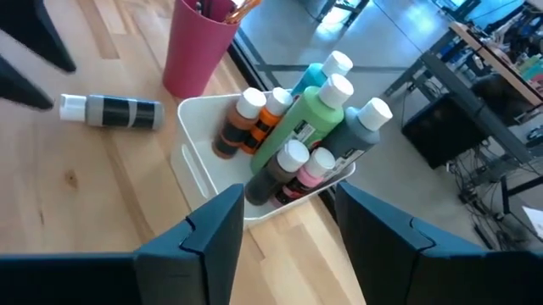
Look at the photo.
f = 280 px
The real width of the white cap at column 374, row 113 is roughly 3 centimeters.
The paint bottle at column 277, row 173 has a depth from the camera of 29 centimeters.
The image puts the white cap at column 374, row 113 at a depth of 27 centimeters.
Width-wise, the paint bottle at column 277, row 173 comes in at 3 centimeters.
Judging by eye, the grey bottle at column 353, row 136 is 28 centimeters from the camera.
Taking depth into account, the grey bottle at column 353, row 136 and the paint bottle at column 277, row 173 are 9 centimeters apart.
